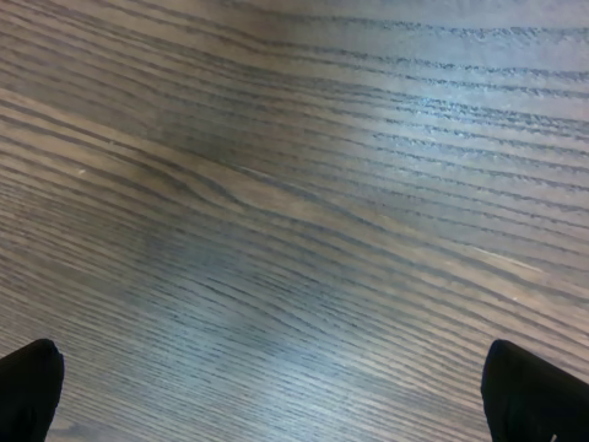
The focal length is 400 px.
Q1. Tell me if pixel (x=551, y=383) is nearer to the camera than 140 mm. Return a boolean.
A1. True

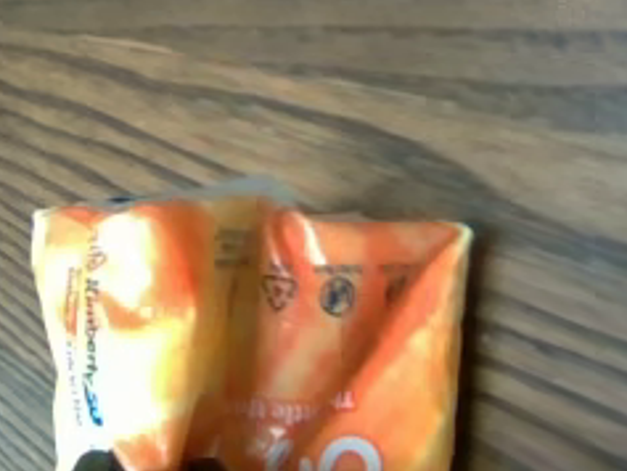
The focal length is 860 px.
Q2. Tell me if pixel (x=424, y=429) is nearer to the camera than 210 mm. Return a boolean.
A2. True

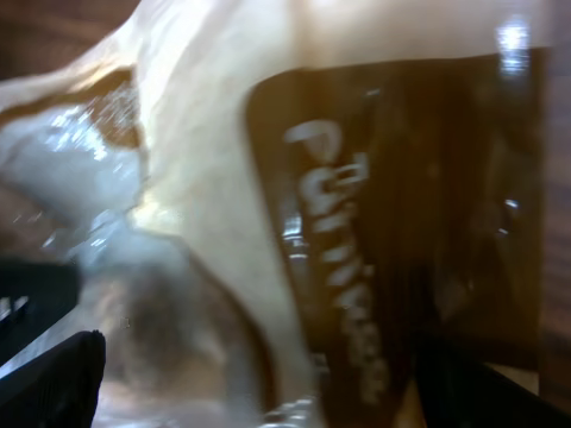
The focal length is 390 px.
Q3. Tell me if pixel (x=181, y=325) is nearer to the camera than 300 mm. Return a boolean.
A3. True

